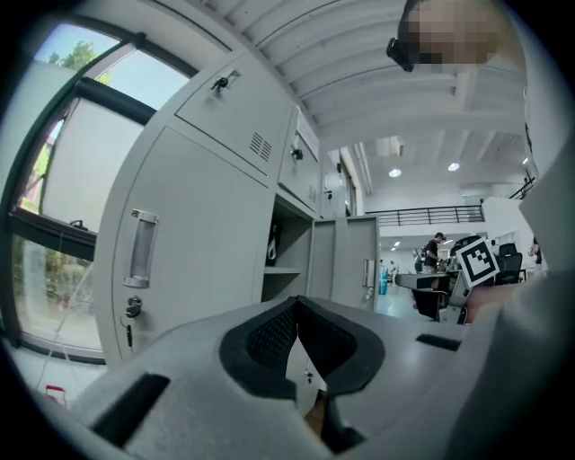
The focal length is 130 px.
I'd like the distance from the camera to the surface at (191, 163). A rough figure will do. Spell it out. nineteen centimetres
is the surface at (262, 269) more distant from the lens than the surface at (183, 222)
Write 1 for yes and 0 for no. 1
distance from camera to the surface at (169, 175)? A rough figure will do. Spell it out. sixteen centimetres
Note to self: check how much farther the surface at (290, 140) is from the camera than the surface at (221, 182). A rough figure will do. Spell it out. nineteen centimetres
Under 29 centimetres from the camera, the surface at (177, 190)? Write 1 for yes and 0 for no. 1
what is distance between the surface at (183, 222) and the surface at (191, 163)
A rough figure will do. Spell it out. eleven centimetres
